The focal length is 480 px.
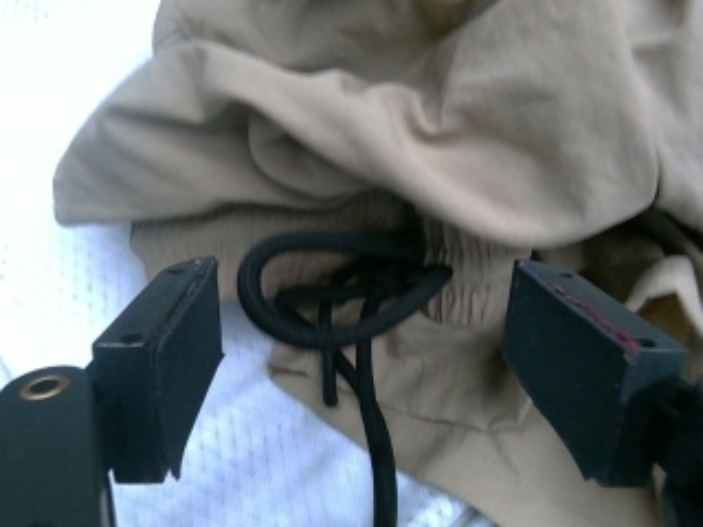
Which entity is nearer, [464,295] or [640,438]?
[640,438]

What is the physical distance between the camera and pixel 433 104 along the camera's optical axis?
139 millimetres

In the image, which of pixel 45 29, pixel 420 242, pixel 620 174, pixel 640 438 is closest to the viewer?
pixel 640 438

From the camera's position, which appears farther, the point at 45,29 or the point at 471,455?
the point at 45,29

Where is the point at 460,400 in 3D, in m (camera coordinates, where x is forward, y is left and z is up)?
(0.193, -0.043, -0.055)

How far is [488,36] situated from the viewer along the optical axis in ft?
0.431

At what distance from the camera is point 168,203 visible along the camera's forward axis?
15.8cm

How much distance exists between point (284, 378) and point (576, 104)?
13.9 centimetres

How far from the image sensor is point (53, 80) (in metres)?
0.260

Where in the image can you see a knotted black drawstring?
(337,293)

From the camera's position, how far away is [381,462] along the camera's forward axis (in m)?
0.176

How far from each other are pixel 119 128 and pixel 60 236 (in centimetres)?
9.0

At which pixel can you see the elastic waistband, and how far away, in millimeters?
[447,297], 178 millimeters

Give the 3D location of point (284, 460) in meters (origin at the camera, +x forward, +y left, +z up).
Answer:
(0.176, 0.025, -0.073)

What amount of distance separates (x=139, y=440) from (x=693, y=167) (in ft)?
0.465

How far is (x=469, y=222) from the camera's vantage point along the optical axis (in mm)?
131

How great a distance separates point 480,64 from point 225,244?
0.106 m

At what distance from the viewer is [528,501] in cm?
17.8

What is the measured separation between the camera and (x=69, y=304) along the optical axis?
19.2 cm
